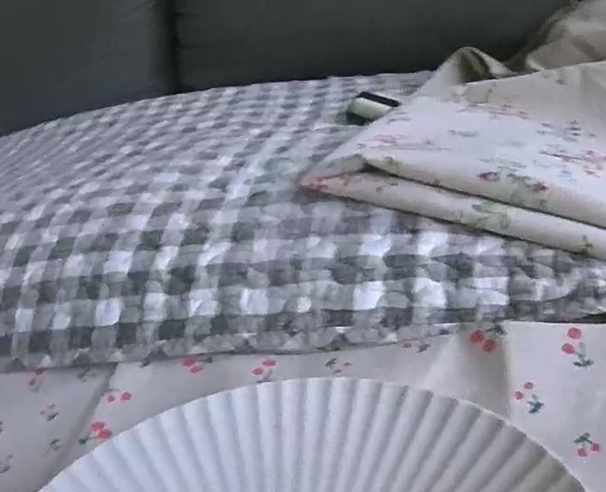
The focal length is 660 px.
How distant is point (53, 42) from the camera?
91.0 centimetres

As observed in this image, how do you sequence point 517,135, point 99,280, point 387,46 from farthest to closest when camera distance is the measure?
point 387,46, point 517,135, point 99,280

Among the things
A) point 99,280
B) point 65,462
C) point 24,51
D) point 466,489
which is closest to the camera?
point 466,489

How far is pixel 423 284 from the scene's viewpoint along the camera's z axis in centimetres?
32.9

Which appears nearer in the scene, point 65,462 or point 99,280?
point 65,462

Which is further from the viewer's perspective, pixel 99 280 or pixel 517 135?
pixel 517 135

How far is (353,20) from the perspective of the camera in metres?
0.77

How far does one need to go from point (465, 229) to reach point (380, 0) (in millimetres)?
492

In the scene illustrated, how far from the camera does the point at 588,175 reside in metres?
0.36

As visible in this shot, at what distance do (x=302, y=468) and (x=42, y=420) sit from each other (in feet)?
0.58

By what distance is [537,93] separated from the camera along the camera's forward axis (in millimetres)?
479

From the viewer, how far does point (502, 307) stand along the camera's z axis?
31.0 centimetres

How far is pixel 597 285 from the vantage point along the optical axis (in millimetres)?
295

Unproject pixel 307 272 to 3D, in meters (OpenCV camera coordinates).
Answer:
(0.003, 0.014, 0.353)

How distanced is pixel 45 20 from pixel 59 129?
227 millimetres

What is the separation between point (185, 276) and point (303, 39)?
19.93 inches

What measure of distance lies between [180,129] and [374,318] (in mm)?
413

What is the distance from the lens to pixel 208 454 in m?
0.24

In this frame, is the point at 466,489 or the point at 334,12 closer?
the point at 466,489

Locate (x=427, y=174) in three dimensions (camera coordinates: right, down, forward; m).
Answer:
(0.068, -0.041, 0.364)

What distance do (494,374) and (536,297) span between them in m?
0.05

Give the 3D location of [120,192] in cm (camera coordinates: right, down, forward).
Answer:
(-12.9, -4.2, 46.7)

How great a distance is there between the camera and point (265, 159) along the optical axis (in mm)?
483
